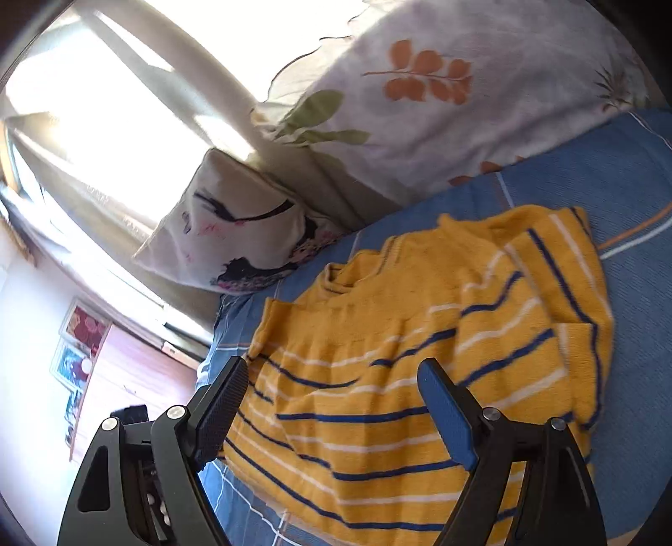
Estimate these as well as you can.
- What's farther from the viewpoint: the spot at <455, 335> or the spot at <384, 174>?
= spot at <384, 174>
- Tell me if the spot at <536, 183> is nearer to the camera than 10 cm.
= No.
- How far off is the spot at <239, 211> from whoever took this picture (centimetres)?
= 30.8
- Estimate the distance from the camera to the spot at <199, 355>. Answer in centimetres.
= 148.5
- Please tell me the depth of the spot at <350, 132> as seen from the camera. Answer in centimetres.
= 23.4
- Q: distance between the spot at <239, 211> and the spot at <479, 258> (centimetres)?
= 27.8
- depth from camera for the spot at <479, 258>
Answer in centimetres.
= 17.1
